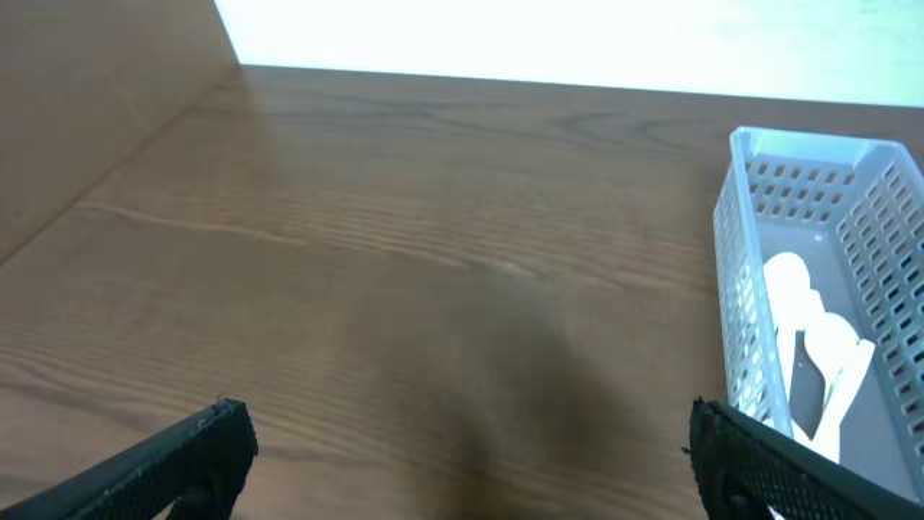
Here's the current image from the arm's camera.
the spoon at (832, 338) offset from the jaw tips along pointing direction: 21.1 centimeters
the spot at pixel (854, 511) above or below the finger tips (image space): below
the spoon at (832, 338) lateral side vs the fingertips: right
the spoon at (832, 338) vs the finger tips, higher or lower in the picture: higher
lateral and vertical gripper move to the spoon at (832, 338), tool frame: 26.9 centimeters to the right, 12.9 centimeters down
